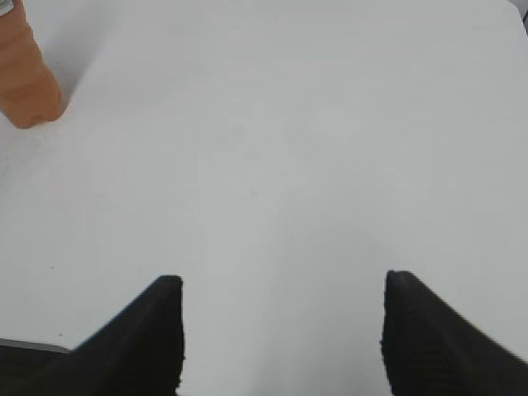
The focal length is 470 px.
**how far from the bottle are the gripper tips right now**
16.6 inches

